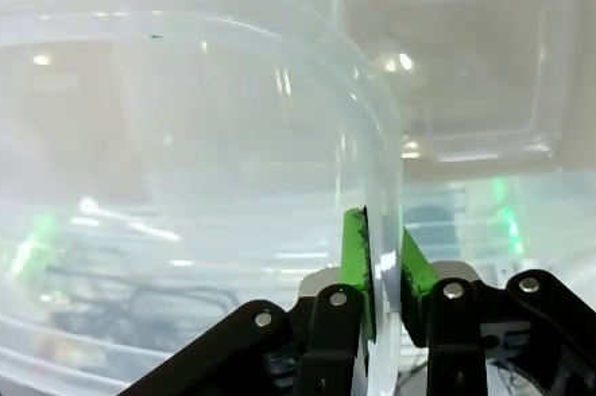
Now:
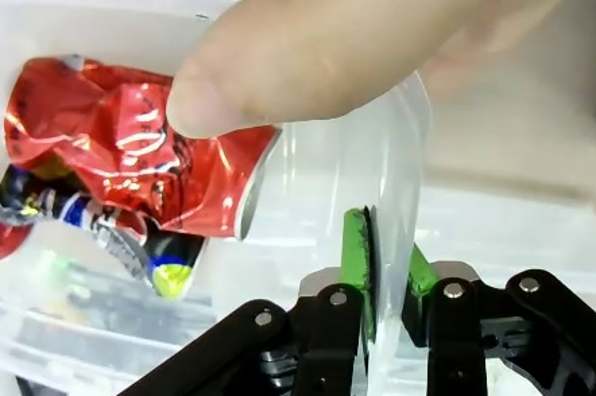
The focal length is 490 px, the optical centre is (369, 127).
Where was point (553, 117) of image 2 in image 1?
out of view
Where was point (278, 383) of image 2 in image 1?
on the gripper
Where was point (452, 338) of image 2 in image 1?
on the gripper
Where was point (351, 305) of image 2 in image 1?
on the gripper
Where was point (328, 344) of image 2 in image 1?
on the gripper
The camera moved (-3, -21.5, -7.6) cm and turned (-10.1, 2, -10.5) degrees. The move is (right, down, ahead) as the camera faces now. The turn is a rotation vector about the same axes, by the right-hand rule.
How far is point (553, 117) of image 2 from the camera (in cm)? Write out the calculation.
Match in image 1: out of view, so can't triangulate
Depth by eye: about 33.2 cm
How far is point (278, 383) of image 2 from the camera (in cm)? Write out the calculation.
Match in image 1: it moves with the camera, so can't triangulate
Depth by eye: about 10.0 cm
